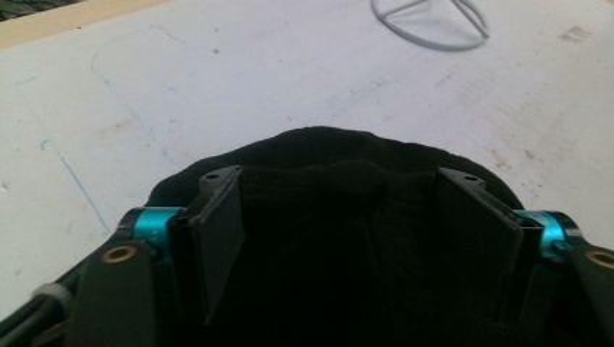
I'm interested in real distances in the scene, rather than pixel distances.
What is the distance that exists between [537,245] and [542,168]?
23.0cm

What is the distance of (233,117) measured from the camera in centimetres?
24.3

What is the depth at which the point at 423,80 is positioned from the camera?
0.297m

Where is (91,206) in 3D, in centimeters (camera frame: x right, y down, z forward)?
(-13.1, 2.0, 19.0)

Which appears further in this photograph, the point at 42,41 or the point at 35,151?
the point at 42,41

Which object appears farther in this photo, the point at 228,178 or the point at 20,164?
the point at 20,164

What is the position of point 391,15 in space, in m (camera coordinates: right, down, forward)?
(0.096, -0.180, 0.354)

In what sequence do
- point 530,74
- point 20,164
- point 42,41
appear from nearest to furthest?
point 20,164, point 42,41, point 530,74

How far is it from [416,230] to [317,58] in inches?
8.96

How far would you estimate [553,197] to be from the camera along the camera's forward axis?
0.779ft

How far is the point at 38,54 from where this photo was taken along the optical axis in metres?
0.256

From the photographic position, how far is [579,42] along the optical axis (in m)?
0.374

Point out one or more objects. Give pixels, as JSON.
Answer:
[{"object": "cap", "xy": [326, 148]}]

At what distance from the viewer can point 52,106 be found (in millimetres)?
228

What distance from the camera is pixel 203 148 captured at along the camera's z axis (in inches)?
8.81

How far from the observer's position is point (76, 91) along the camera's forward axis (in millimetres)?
239

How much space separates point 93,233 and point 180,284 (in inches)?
5.86

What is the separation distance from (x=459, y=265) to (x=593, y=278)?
0.035 meters
